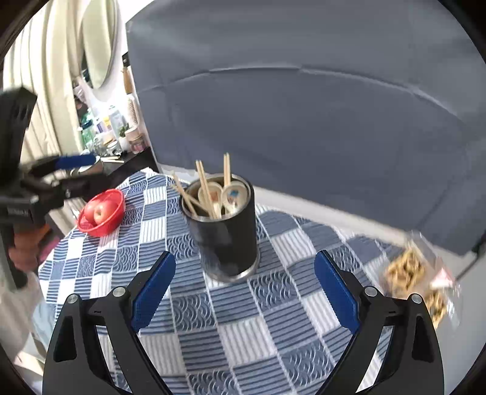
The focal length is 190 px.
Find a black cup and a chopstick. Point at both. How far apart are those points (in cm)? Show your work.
Black cup: at (227, 240), depth ≈ 24.5 cm
Chopstick: at (227, 165), depth ≈ 28.1 cm
Offset across the image ≈ 10.8 cm
Depth offset = 28.1 - 24.5 = 3.6 cm
Straight-line distance = √(offset across the image² + depth offset²) = √(10.8² + 3.6²) = 11.4 cm
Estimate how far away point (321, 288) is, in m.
0.29
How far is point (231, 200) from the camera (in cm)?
29.1
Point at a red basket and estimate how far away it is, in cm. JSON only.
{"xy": [115, 195], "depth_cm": 47.4}
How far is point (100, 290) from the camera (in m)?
0.29
